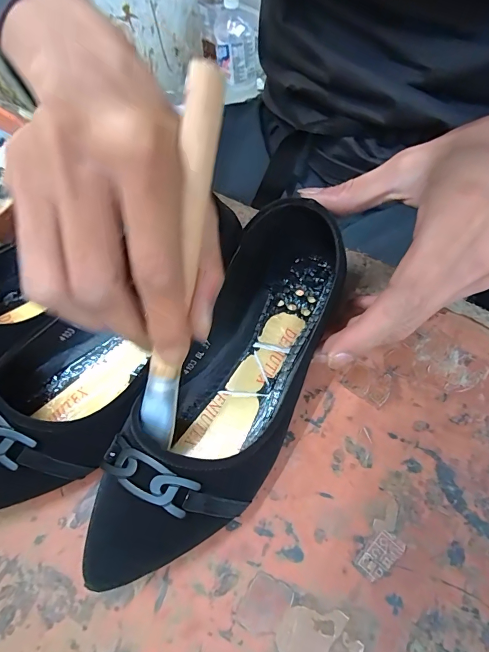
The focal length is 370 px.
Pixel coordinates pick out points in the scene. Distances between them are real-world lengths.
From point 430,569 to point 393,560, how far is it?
20 millimetres

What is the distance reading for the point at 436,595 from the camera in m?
0.171

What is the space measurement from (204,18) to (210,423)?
1.135 metres

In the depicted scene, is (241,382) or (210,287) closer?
(210,287)

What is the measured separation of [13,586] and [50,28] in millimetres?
289

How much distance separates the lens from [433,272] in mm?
160

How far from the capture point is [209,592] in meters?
0.185

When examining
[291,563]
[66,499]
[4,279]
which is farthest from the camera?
[4,279]

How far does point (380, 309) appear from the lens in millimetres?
164

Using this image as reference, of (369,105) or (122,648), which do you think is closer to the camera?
(122,648)

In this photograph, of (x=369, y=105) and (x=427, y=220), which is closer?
(x=427, y=220)

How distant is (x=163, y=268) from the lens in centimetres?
15.2

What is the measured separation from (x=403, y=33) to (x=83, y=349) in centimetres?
31.6

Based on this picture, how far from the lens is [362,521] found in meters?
0.193

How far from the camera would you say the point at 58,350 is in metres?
0.253

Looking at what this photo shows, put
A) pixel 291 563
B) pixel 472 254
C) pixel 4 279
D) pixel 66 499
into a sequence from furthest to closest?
1. pixel 4 279
2. pixel 66 499
3. pixel 291 563
4. pixel 472 254

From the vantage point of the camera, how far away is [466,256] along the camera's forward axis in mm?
164

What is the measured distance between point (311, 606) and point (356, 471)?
0.251ft

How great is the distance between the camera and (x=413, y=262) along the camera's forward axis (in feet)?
0.530

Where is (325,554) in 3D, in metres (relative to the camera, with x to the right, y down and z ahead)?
(0.046, 0.129, 0.188)

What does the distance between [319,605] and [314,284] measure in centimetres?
19.8

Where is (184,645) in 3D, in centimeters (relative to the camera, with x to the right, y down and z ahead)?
(-3.2, 16.8, 17.5)

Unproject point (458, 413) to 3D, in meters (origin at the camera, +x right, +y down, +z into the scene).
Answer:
(0.136, 0.056, 0.216)
